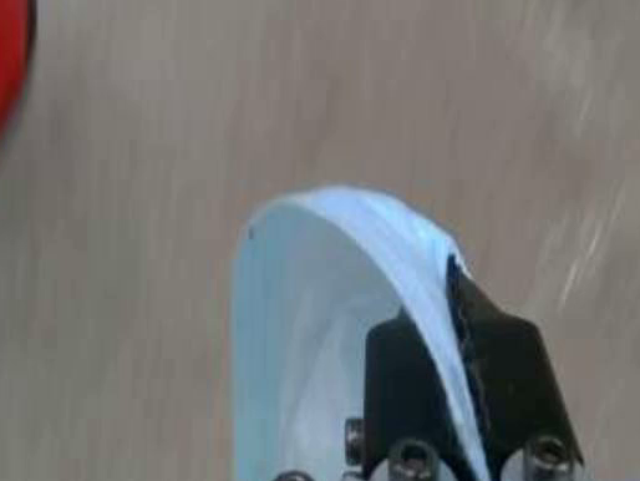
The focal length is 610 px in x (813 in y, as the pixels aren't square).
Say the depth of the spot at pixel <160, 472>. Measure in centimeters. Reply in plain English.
Depth: 39.0 cm.
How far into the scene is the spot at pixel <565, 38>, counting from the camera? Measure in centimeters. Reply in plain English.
Roughly 50.3 cm from the viewpoint.
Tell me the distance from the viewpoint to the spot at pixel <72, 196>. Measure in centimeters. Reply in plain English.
Around 46.2 cm.
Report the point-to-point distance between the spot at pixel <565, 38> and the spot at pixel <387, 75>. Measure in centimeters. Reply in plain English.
About 15.5 cm apart.
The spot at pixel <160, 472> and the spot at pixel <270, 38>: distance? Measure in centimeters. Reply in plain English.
Just about 26.8 cm.
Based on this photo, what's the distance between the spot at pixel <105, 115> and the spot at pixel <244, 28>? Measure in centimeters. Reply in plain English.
roughly 12.0 cm
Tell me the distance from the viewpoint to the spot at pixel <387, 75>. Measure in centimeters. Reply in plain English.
I'd say 49.3 cm.
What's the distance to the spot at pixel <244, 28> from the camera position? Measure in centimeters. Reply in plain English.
About 51.2 cm from the camera.
